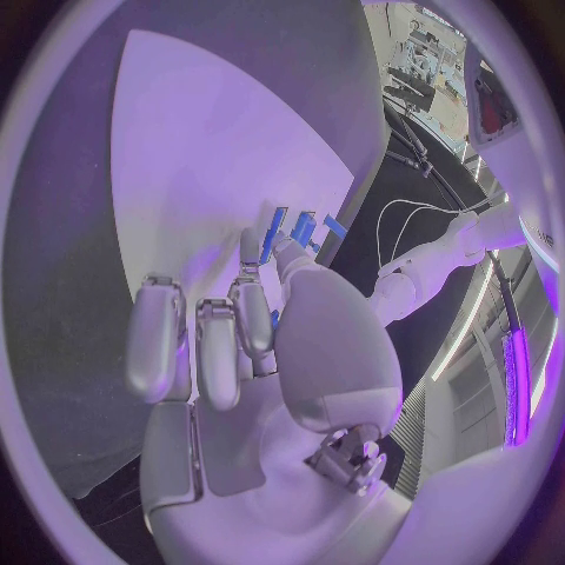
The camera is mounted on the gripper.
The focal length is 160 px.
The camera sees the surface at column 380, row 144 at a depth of 354 mm.
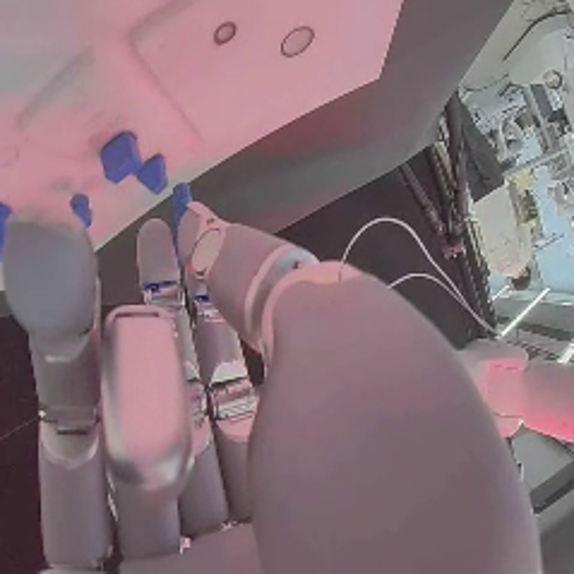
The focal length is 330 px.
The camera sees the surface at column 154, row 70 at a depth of 152 mm.
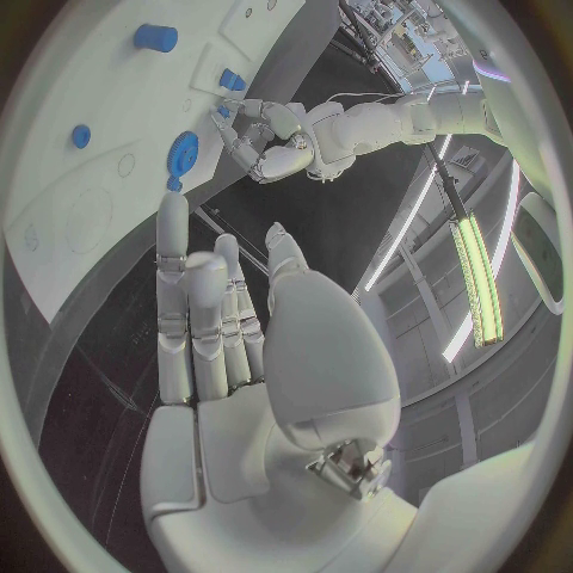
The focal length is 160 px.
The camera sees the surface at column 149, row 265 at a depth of 660 mm.
